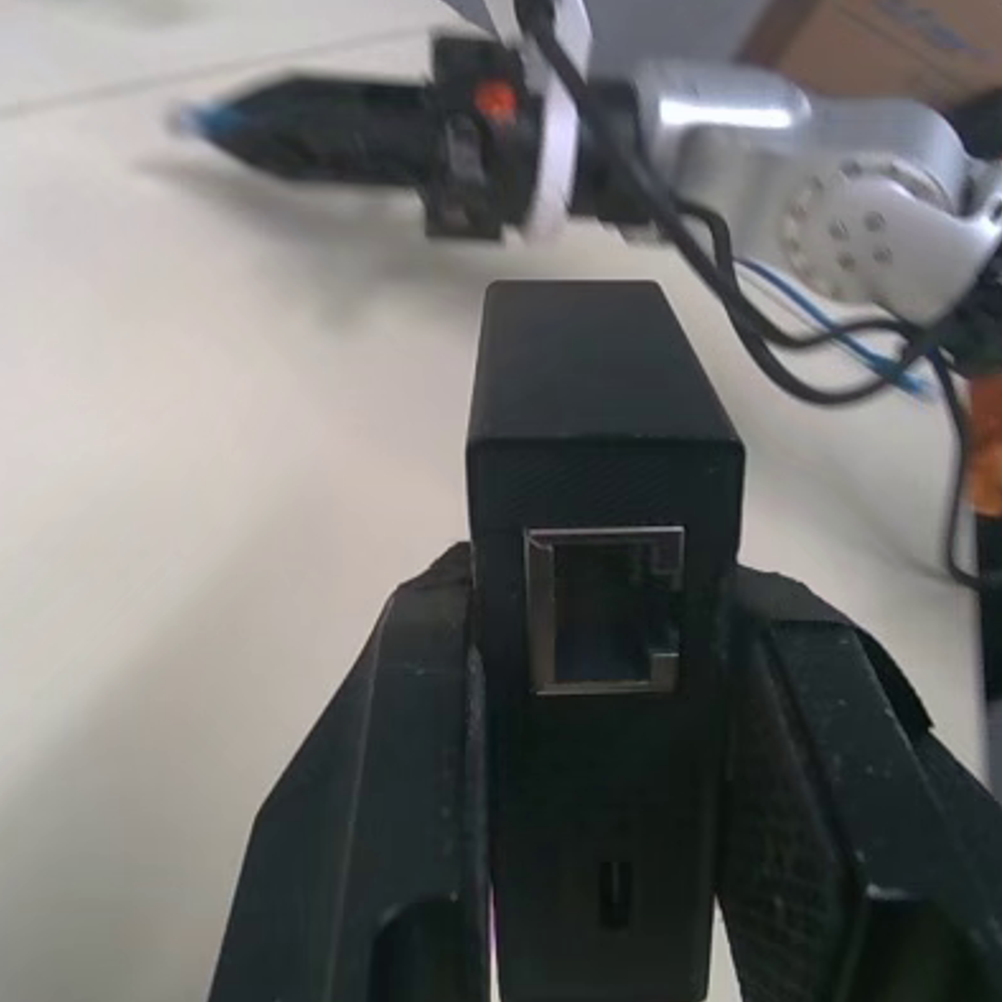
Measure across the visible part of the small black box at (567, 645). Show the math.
True size ≈ 1.9 cm
Edge pixels: (481, 645), (723, 645)
Size in pixels = 723 − 481 = 242 px
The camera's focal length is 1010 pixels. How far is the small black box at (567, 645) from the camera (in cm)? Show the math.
Distance = focal length × true size / size in pixels = 1010 × 1.9 / 242 = 7.9 cm
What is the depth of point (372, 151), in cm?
32.7
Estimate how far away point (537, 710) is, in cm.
7.8
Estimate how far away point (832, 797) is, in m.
0.062
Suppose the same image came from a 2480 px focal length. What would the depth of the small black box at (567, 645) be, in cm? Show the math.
Distance = focal length × true size / size in pixels = 2480 × 1.9 / 242 = 19.5 cm
